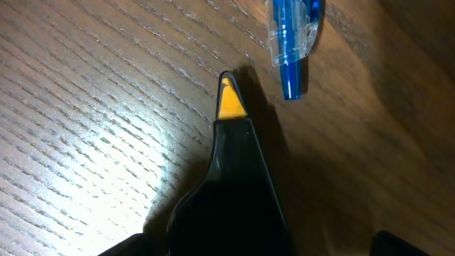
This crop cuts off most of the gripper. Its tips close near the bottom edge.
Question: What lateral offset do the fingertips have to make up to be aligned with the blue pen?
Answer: right 0.4 in

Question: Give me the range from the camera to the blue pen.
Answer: 3.0 in

